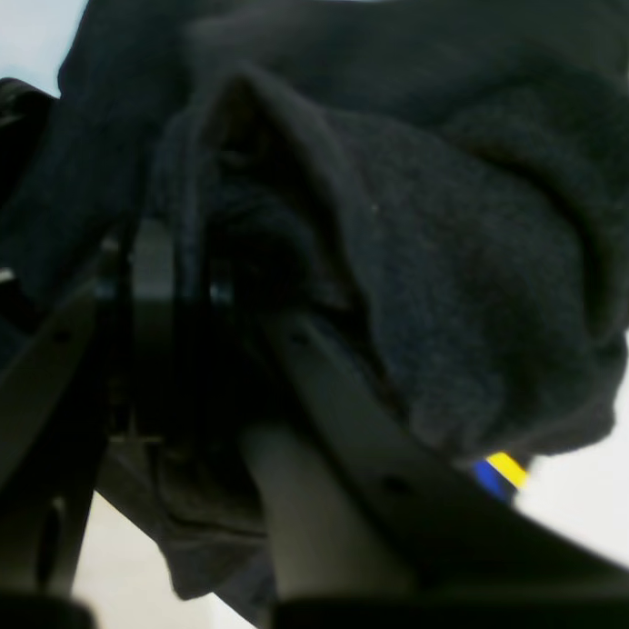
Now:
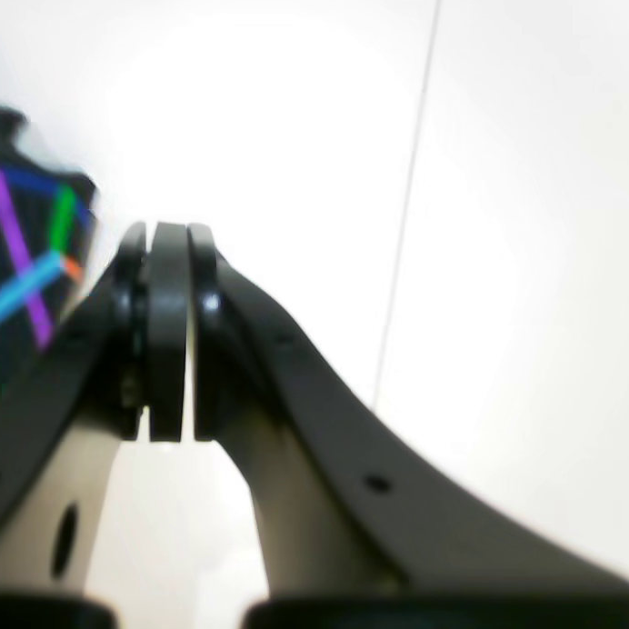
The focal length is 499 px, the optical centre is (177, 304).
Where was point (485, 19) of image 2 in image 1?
out of view
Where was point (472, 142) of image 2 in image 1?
out of view
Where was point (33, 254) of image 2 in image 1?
moved
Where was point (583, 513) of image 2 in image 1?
out of view
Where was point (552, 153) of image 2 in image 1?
out of view
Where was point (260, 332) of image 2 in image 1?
on the gripper
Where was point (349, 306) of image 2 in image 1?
out of view
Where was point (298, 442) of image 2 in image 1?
on the gripper
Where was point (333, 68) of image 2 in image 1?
out of view
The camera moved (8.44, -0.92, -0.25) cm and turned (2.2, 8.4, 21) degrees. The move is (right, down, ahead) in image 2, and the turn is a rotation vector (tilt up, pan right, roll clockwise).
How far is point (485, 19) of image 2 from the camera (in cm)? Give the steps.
Match in image 1: out of view, so can't triangulate
Depth by eye: about 22.3 cm
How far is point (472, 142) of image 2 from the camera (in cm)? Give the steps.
Match in image 1: out of view, so can't triangulate
Depth by eye: about 22.1 cm
